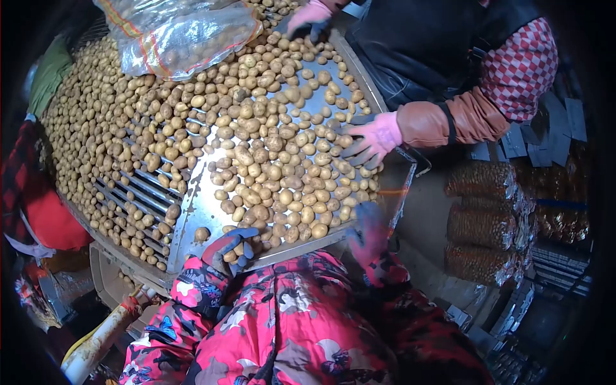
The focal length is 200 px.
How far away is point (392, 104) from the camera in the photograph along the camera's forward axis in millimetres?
445

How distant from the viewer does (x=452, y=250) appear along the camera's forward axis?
51.18 inches

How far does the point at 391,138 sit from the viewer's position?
40.5cm

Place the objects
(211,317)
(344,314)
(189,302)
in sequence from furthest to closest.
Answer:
(211,317)
(189,302)
(344,314)

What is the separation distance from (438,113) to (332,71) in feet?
1.022

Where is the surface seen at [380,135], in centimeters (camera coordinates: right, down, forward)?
(17.4, -13.6, 40.9)

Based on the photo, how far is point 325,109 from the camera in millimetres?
461

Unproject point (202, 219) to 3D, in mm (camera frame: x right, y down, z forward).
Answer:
(-251, 60, 444)

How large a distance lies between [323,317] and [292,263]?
29.5cm

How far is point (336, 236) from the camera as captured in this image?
44.9cm

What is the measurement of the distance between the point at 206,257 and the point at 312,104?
437mm

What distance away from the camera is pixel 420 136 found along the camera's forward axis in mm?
345

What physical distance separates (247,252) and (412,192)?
1.172 metres

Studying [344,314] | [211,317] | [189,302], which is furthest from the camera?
[211,317]

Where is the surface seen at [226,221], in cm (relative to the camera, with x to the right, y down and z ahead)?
(-18.7, 6.4, 45.7)

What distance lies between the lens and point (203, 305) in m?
0.287

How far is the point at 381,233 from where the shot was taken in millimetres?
418

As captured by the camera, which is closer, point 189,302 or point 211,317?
point 189,302

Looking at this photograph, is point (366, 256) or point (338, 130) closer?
point (366, 256)

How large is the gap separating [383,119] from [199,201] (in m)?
0.480

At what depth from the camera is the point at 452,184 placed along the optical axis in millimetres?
1246

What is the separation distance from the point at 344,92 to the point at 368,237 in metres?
0.384
